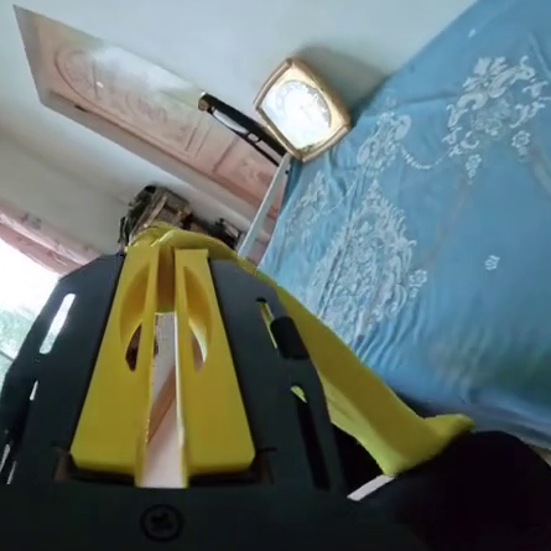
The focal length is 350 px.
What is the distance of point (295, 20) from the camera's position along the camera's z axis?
1.179m

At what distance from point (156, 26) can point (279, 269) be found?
1311 mm

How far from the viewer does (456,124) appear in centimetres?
81.5

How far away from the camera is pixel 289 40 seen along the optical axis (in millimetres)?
1279

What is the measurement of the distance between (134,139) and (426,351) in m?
2.824

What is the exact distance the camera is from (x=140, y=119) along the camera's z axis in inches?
93.50

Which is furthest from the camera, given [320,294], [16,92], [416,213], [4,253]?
[4,253]

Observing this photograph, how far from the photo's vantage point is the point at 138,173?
3027 millimetres

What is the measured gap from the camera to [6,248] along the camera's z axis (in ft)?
10.676

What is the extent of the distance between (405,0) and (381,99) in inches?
15.62

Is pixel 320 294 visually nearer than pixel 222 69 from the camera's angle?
Yes

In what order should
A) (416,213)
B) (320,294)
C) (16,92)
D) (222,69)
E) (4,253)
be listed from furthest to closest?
(4,253) > (16,92) > (222,69) > (320,294) > (416,213)

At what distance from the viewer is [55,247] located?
10.717 ft

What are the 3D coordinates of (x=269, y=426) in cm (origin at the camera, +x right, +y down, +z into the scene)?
(0.0, 3.1, 7.0)

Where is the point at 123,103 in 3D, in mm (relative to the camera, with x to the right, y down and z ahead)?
(-1085, -1313, 2228)

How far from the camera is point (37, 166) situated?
323.3 cm

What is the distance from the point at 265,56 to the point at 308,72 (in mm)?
236

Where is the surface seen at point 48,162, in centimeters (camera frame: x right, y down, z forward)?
(-258.6, -133.8, 329.2)

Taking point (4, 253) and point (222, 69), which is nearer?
point (222, 69)

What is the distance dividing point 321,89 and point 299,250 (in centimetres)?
68.7

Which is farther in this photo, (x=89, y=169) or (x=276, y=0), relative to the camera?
(x=89, y=169)

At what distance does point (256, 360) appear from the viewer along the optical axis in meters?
0.081

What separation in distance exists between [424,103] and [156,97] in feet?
5.883
